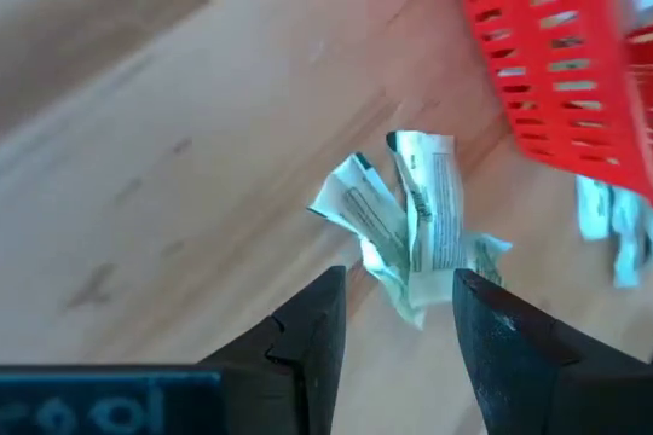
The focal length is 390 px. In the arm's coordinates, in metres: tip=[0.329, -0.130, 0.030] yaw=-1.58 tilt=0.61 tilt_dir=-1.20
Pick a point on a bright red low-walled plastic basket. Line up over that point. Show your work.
Bright red low-walled plastic basket: pixel (620, 102)
Spot straight below the gripper: (358, 270)
Gap right in the picture ≈ 0.061 m
Gap up in the picture ≈ 0.053 m
Picture right, in the arm's axes = (cos(yaw), sin(yaw)) = (cos(-1.58), sin(-1.58)) = (-0.009, -1.000)
Picture up, in the arm's axes = (-sin(yaw), cos(yaw)) = (1.000, -0.009)
Move = gap right × picture right + gap up × picture up = 0.061 × (-0.009, -1.000) + 0.053 × (1.000, -0.009) = (0.052, -0.061) m
Goal = tip + move = (0.329, -0.130) + (0.052, -0.061) = (0.381, -0.191) m
Length of the move = √(0.052² + (-0.061)²) = 0.080 m
Lined up already (within 0.02 m)? 0.080 ≥ 0.02, so no
